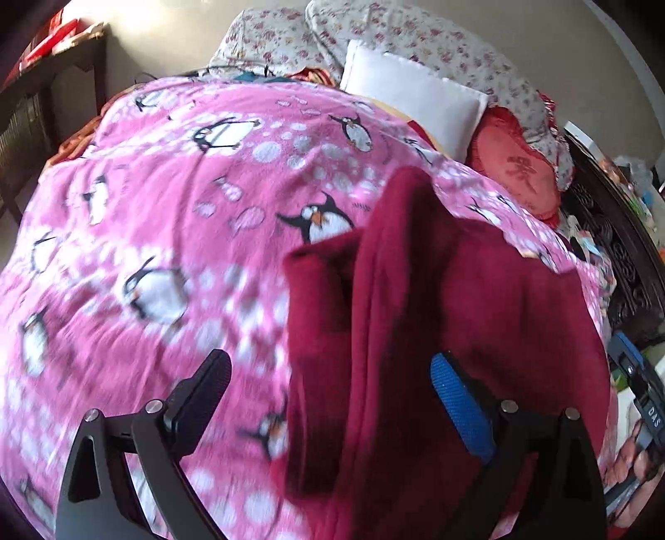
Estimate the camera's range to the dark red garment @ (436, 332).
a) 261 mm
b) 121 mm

b

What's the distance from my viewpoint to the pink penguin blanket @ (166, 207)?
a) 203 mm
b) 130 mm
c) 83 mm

b

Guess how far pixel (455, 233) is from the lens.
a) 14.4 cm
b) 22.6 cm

a

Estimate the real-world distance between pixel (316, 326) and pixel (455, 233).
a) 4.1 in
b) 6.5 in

a

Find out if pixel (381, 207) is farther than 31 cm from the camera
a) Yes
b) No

b

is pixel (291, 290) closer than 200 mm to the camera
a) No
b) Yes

b

